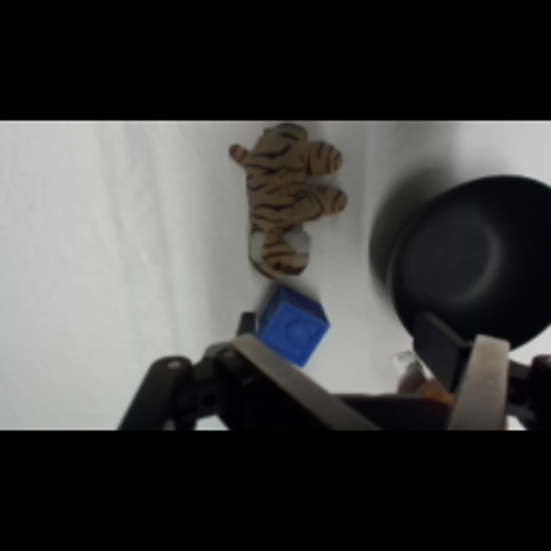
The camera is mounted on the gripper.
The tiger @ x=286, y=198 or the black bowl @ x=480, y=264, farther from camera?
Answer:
black bowl
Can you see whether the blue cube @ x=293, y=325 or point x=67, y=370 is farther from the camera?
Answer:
point x=67, y=370
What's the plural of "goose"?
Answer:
Geese
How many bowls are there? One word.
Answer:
One
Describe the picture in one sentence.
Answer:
A robot gripper reaches over a white surface holding a striped toy tiger, a blue cube and a black bowl.
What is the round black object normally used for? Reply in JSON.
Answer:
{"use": "holding food"}
